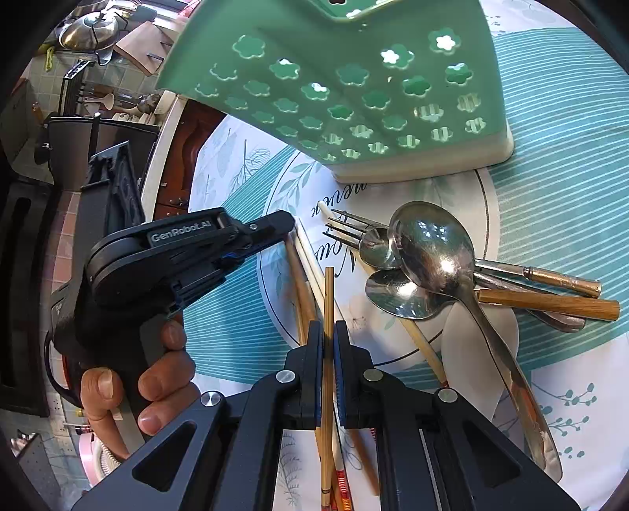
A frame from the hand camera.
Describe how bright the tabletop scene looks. Brightly lit
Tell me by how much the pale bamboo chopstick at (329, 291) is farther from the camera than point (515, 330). 47 mm behind.
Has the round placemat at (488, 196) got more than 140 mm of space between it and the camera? no
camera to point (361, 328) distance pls I'd say 138 mm.
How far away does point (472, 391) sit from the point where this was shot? I'd say 90 mm.
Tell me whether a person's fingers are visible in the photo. Yes, at the left.
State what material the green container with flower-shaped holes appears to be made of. It appears to be made of plastic.
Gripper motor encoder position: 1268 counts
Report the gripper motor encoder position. The gripper motor encoder position is 1268 counts.
